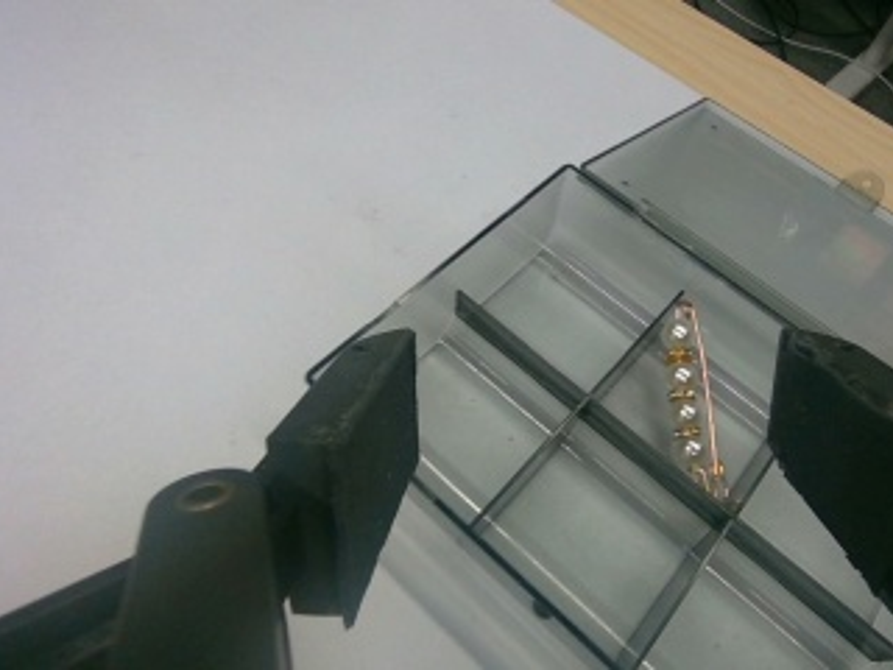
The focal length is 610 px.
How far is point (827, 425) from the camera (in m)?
0.084
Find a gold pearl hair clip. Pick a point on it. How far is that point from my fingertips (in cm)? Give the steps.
Where the fingertips would meet: at (588, 369), depth ≈ 11.2 cm
Gold pearl hair clip: at (696, 448), depth ≈ 22.1 cm
Forward = object depth - fingertip depth = 22.1 - 11.2 = 10.9 cm
Right of the fingertips ≈ 4.8 cm
Down from the fingertips ≈ 3.5 cm
Distance = √(forward² + right² + down²) = √(10.9² + 4.8² + 3.5²) = 12.4 cm
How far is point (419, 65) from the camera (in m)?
0.310
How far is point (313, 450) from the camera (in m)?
0.067
